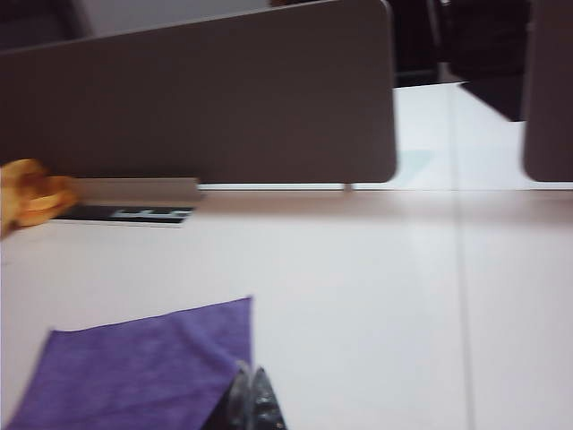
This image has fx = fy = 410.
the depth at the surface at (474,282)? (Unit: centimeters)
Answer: 54.3 cm.
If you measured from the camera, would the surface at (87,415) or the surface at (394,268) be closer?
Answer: The surface at (87,415).
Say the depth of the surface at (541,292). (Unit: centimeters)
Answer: 51.1 cm.
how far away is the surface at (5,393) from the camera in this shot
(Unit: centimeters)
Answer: 51.7 cm.
